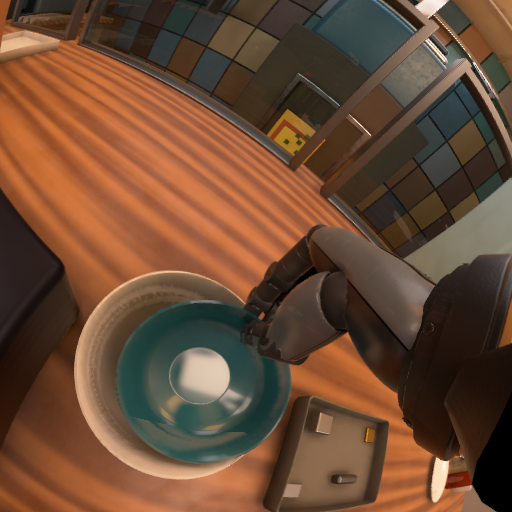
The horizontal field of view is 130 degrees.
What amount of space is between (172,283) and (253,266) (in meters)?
0.167

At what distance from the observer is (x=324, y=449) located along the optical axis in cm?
21.8

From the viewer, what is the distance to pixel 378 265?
0.234ft

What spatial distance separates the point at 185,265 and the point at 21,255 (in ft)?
0.633

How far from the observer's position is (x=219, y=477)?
14.7 centimetres

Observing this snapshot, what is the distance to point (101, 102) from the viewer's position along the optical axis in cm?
32.6

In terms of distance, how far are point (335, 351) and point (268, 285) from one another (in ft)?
0.825

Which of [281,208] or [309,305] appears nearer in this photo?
[309,305]

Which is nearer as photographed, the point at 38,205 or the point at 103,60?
the point at 38,205

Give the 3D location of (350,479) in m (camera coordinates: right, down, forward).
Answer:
(0.134, 0.317, 0.184)

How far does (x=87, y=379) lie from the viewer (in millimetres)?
106

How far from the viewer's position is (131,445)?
0.344ft

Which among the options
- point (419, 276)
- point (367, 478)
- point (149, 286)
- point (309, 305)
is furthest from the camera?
point (367, 478)

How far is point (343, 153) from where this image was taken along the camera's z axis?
1.570 m

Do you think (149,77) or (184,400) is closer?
(184,400)

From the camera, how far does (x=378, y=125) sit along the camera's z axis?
1350 millimetres

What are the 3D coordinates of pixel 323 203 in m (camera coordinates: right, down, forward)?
(0.194, -0.151, 0.615)

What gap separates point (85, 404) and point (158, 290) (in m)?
0.110

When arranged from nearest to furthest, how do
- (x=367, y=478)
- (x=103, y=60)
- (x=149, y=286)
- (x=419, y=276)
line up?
1. (x=419, y=276)
2. (x=149, y=286)
3. (x=367, y=478)
4. (x=103, y=60)

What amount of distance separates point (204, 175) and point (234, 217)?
101 millimetres

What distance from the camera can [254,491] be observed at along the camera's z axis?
0.150 m

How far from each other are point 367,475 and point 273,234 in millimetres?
476

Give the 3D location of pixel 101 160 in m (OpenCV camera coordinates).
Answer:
(-0.236, -0.146, 0.265)
